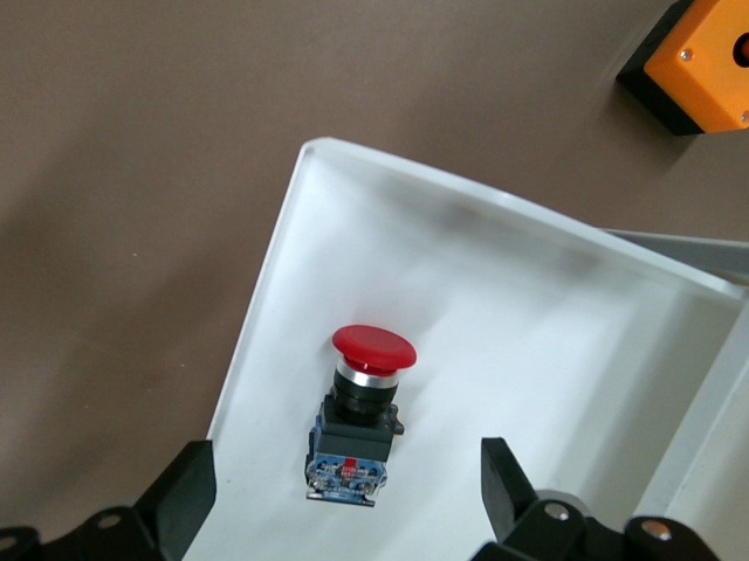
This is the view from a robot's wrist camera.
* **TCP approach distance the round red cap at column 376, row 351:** 43 mm
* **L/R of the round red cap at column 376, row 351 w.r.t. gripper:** right
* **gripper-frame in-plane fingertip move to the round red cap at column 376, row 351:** right 11 mm; up 24 mm
